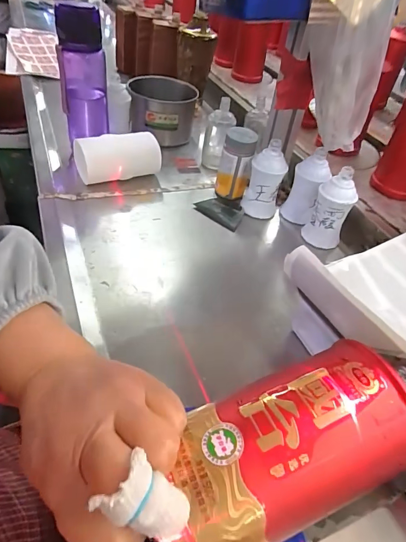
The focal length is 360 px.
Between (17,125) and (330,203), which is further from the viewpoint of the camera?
(17,125)

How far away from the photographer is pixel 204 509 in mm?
186

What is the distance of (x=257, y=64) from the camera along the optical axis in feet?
4.00

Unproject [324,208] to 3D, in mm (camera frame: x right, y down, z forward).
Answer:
(176, -90, 523)

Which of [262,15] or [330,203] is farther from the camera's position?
[330,203]

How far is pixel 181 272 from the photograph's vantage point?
0.49 meters

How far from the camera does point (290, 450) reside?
0.20 meters

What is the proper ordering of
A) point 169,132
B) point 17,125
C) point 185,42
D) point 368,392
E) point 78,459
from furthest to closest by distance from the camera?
point 17,125 > point 185,42 > point 169,132 > point 368,392 > point 78,459

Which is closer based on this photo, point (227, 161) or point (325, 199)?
point (325, 199)

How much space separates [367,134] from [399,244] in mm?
396

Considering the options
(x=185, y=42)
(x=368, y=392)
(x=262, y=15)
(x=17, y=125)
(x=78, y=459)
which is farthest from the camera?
(x=17, y=125)

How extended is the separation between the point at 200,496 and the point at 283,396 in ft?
0.24

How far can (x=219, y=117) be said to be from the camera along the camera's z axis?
2.084 feet

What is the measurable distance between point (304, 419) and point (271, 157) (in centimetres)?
42.2

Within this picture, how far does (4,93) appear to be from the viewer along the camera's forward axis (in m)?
1.37

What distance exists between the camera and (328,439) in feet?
0.67

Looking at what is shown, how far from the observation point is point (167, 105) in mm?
664

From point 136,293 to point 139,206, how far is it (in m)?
0.19

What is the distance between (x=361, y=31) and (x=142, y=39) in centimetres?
67.7

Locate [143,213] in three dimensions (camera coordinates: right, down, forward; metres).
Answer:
(-0.092, -0.088, 0.560)

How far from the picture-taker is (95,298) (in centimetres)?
42.4

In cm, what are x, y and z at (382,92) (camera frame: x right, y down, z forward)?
(45.1, -44.7, 90.8)

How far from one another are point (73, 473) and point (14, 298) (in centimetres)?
12.2
